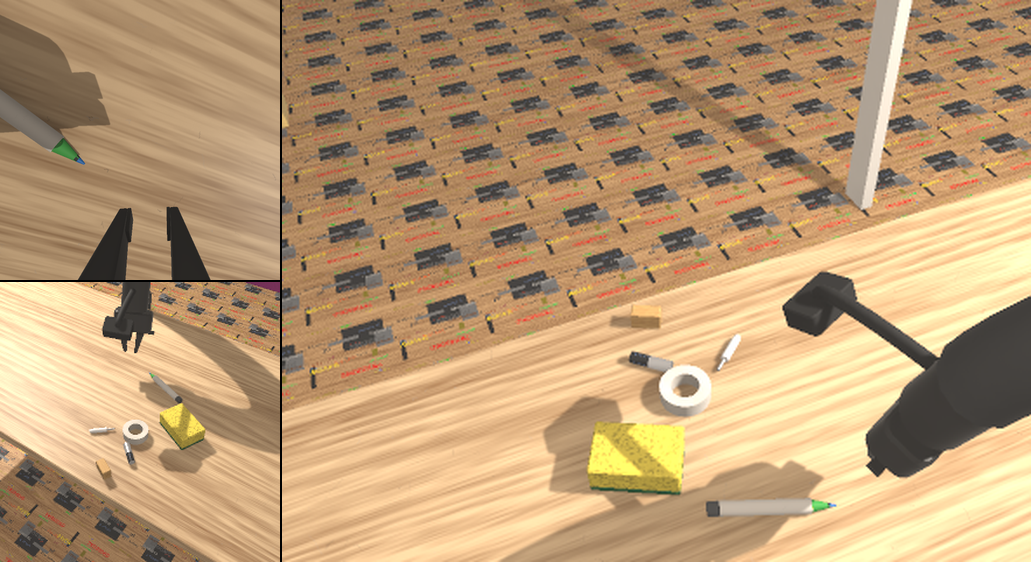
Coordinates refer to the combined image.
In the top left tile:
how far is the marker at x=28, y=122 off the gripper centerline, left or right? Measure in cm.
8.3 cm to the left.
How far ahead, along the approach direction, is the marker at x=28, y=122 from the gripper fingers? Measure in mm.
~56 mm.
